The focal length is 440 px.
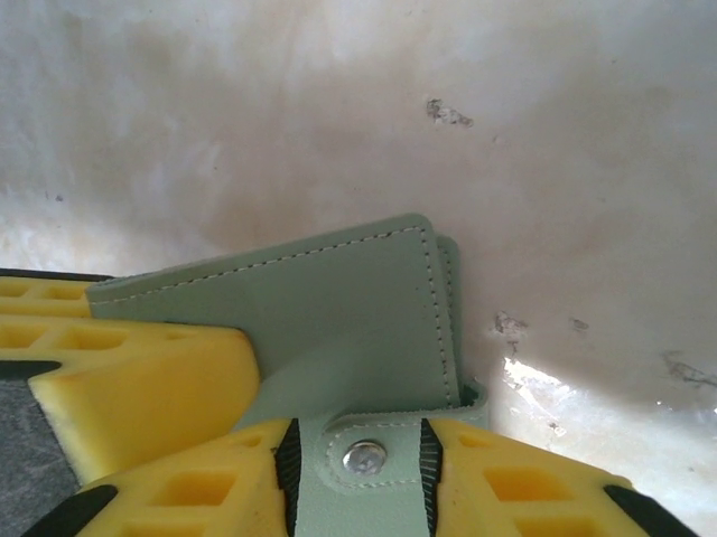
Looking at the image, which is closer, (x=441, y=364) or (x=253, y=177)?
(x=441, y=364)

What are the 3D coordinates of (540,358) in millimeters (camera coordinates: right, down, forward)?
(45, 21, 109)

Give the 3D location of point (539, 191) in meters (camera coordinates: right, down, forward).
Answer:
(0.041, -0.018, 0.099)

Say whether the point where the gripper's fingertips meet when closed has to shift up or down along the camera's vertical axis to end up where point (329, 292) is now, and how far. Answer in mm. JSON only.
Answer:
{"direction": "up", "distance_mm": 31}

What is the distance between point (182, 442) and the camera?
0.079m

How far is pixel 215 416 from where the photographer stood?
0.086 metres

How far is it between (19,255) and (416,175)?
0.745ft

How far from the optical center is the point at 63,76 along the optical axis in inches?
6.81

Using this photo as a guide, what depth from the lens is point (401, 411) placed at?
10.6 cm

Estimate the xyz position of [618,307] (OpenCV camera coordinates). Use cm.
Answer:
(5.8, 0.8, 9.7)

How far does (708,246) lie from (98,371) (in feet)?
0.372

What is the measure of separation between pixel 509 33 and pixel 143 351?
0.097 m

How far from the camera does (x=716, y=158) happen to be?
0.271ft

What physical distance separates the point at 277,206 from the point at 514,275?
73 millimetres

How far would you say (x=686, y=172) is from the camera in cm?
8.5

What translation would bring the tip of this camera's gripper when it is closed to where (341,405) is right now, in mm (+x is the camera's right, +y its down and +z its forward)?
(-5, -4, 12)

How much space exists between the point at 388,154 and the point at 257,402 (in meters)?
0.069

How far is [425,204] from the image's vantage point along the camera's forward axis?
0.113m

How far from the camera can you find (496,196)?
0.104 m

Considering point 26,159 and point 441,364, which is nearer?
point 441,364

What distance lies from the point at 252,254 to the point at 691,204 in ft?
0.290

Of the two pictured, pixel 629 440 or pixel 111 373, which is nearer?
pixel 111 373

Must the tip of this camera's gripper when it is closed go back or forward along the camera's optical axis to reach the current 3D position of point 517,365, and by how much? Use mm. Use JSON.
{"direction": "forward", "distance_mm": 19}

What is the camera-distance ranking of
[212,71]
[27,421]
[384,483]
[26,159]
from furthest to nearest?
[26,159] → [212,71] → [384,483] → [27,421]

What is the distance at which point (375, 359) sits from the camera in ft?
0.338

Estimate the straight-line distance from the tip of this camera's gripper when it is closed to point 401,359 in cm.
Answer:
2.1

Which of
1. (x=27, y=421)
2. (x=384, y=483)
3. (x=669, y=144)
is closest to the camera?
(x=27, y=421)
